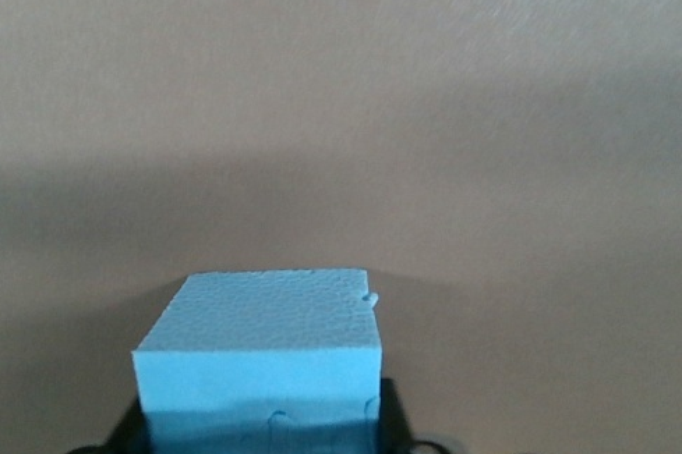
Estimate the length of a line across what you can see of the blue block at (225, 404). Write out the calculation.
Physical size ≈ 5.7 cm
Endpoints: (141, 404), (378, 404)
Apparent size = 378 - 141 = 237 px
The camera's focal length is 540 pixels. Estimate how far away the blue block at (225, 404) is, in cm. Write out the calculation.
Depth = focal length · physical size / apparent size = 540 · 5.7 / 237 = 13.0 cm
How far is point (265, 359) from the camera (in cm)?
12.6
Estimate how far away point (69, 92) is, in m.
0.172
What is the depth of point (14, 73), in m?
0.171
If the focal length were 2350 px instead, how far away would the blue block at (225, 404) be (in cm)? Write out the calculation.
Depth = focal length · physical size / apparent size = 2350 · 5.7 / 237 = 56.5 cm
